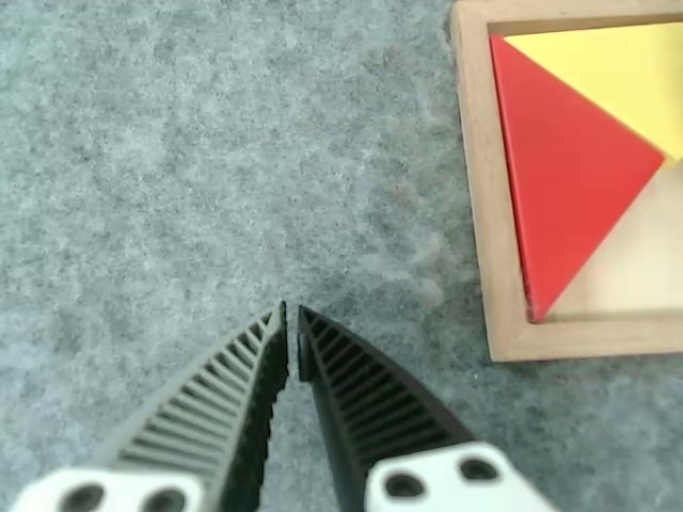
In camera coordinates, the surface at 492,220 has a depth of 5.4 inches.
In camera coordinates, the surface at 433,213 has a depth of 5.6 inches.
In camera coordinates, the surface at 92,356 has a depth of 5.5 inches.
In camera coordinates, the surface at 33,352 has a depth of 5.5 inches.
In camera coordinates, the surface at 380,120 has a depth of 5.8 inches.
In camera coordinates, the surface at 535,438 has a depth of 5.1 inches.
